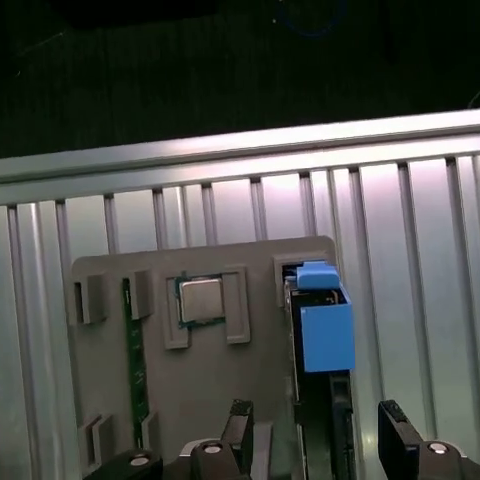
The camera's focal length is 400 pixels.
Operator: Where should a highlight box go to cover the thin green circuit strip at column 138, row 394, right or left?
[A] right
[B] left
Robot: B
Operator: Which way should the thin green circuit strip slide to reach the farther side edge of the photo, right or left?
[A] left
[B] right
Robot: B
